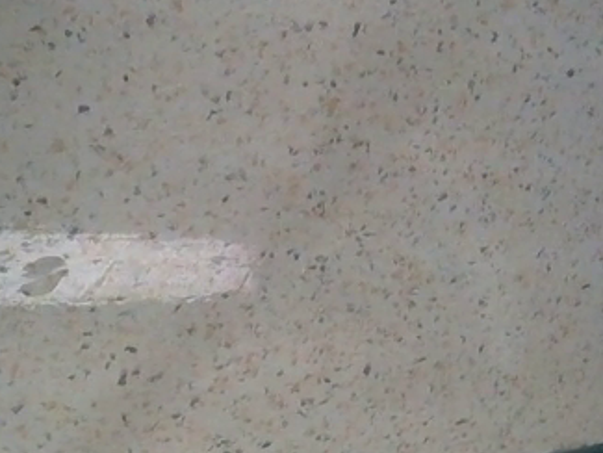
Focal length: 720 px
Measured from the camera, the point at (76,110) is 184 mm away.
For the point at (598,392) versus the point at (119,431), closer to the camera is the point at (119,431).
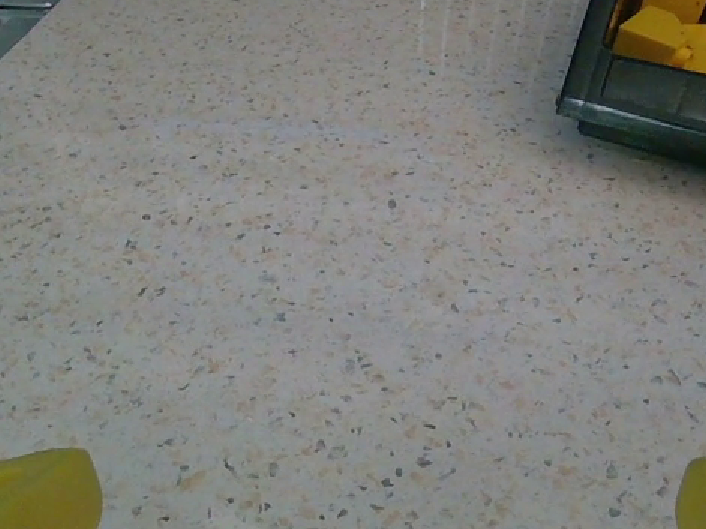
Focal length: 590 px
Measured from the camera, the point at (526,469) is 164 mm away.
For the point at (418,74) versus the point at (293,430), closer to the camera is the point at (293,430).
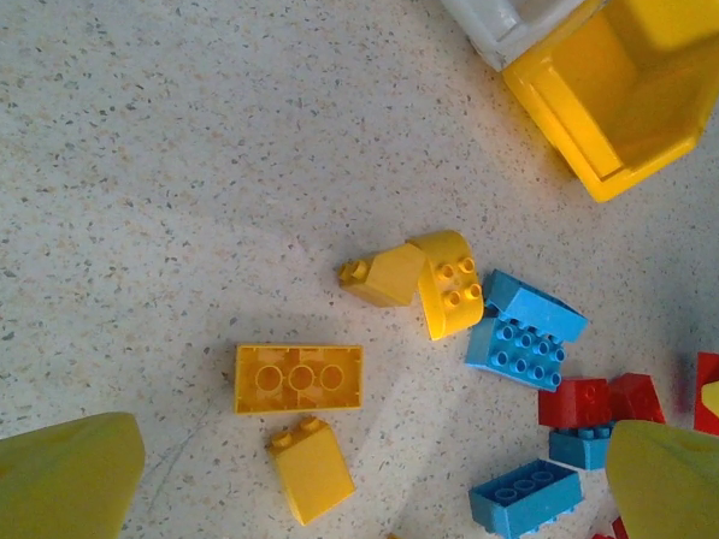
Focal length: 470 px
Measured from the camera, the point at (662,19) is 372 mm away.
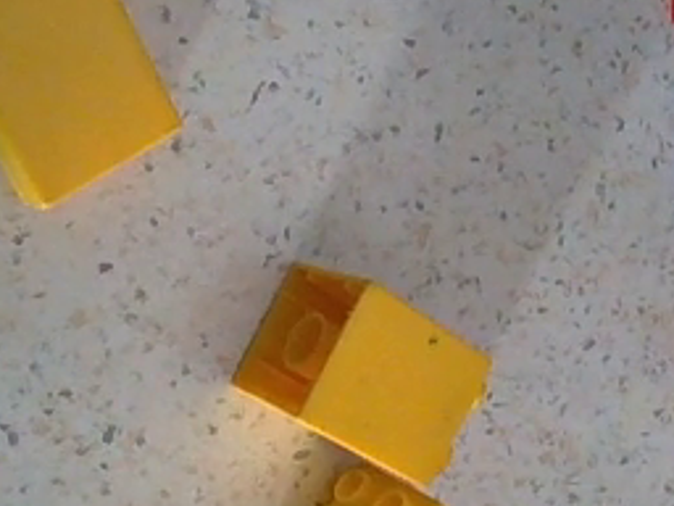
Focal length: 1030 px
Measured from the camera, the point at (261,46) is 221 mm away.
